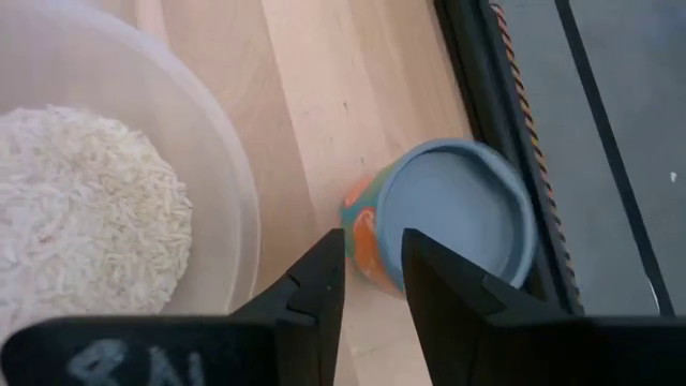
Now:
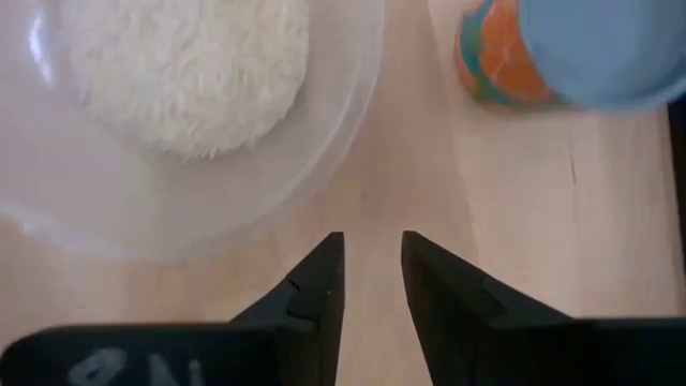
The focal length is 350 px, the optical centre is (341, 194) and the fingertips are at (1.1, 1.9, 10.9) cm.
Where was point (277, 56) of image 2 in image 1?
[157, 250]
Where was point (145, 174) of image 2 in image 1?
out of view
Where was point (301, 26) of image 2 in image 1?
[184, 219]
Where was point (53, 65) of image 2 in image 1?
out of view
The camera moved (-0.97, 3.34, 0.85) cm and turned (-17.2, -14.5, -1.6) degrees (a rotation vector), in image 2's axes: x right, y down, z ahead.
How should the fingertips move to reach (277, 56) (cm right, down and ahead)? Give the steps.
Match in image 1: (157, 250)
Lens distortion: small
With the camera's turn undone = (157, 250) rotated by (17.2, 14.5, 1.6) degrees = (259, 140)
Disparity in y = 140 − 56 = 84 px
Pixels from centre = 140 − 194 = -54 px
Depth = (focal length × move down − pixels from centre × move ahead) / disparity = (350 × 3.34 − (-54) × 0.85) / 84 = (1169 − (-45.9)) / 84 = 1214.9 / 84 = 14.5 cm
Right of the camera = (x − centre x) × depth / focal length = (277 − 341) × 14.5 / 350 = -2.7 cm
Down from the camera = (y − centre y) × depth / focal length = (56 − 194) × 14.5 / 350 = -5.7 cm
From the fingertips = (right, down, depth) − fingertips = (-2.7, -5.7, 14.5) − (1.1, 1.9, 10.9) = (-3.8, -7.6, 3.6) cm
Between the fingers? no
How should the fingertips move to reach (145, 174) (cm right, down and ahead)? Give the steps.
Match in image 1: out of view, so can't triangulate
Depth ≈ 15.4 cm
Right of the camera = (x − centre x) × depth / focal length = (145 − 341) × 15.4 / 350 = -8.6 cm
Down from the camera = (y − centre y) × depth / focal length = (174 − 194) × 15.4 / 350 = -0.9 cm
From the fingertips = (right, down, depth) − fingertips = (-8.6, -0.9, 15.4) − (1.1, 1.9, 10.9) = (-9.7, -2.8, 4.5) cm
Between the fingers? no
